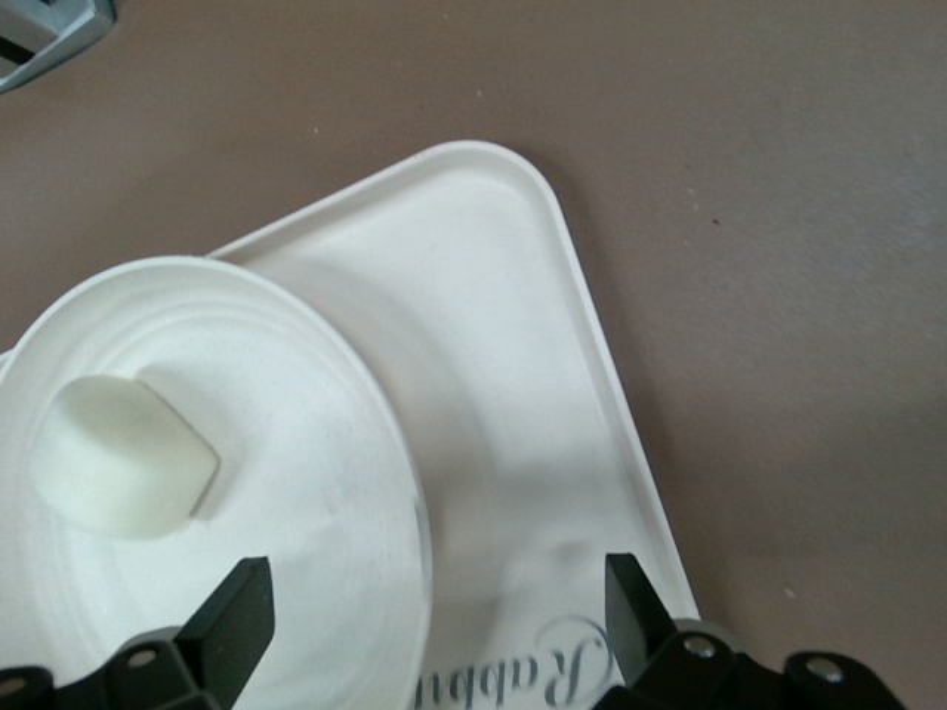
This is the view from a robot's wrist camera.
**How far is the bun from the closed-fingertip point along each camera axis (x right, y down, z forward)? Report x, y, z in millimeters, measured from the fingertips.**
(-108, -26, 29)

